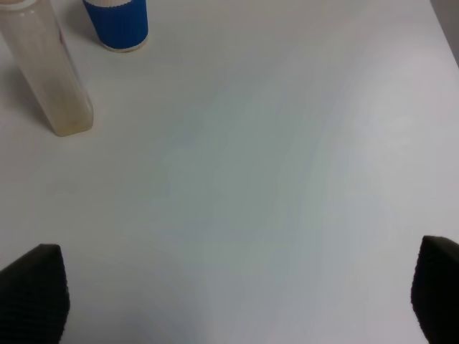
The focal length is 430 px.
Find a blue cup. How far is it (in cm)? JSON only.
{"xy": [115, 21], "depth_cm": 45.7}
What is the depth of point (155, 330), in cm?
32.0
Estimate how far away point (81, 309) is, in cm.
33.0
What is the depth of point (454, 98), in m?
0.467
